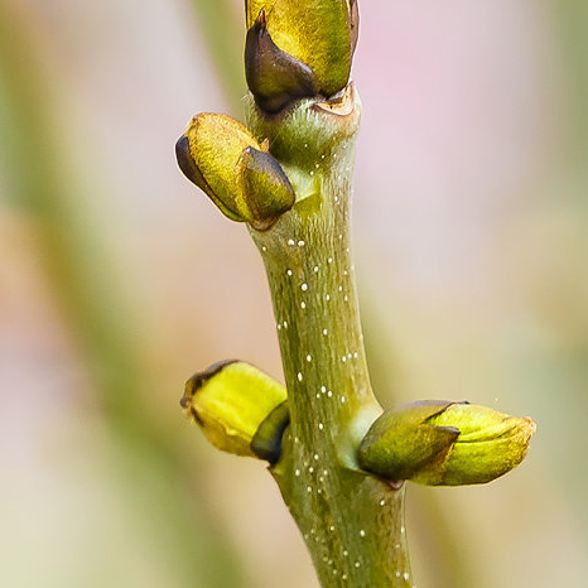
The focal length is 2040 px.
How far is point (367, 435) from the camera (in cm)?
13.0
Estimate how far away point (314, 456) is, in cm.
13.2
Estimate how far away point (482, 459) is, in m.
0.132
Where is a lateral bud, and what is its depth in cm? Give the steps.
Position in the image: (443, 444)
Opposite edges: (358, 448), (530, 437)
Apparent size = √((530 − 358)² + (448 − 437)²) = 172 px
Physical size ≈ 1.1 cm
Depth = focal length × physical size / apparent size = 2040 × 1.1 / 172 = 13.0 cm
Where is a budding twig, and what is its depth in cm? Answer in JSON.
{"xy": [326, 351], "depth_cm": 12.8}
